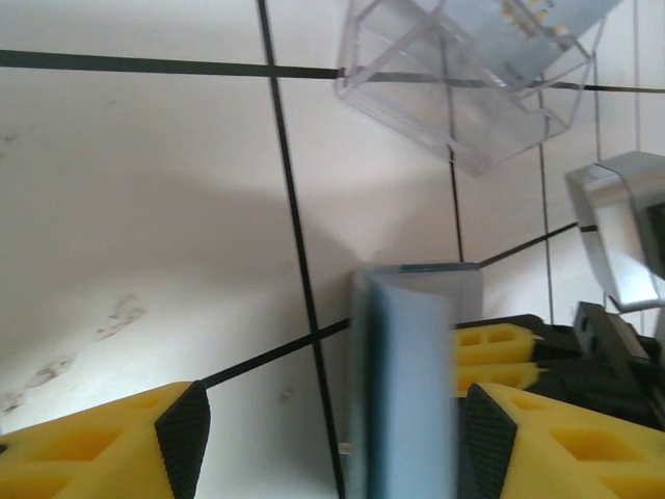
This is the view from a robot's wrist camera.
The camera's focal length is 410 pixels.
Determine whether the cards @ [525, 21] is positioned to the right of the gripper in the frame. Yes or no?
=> Yes.
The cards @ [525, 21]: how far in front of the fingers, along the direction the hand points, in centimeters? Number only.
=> 13.3
